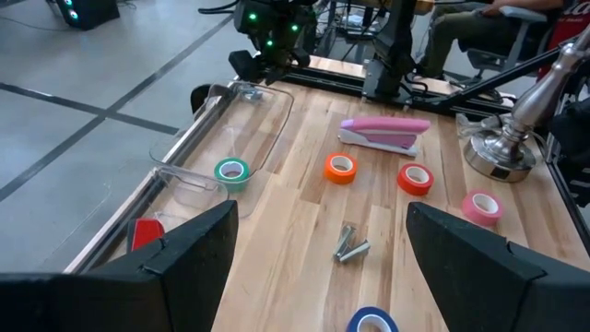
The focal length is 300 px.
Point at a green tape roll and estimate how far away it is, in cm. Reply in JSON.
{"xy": [232, 171], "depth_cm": 54.2}
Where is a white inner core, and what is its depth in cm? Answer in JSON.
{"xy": [484, 202], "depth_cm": 53.0}
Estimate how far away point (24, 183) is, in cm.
159.2
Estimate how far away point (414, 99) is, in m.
0.762
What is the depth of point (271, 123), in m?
0.687
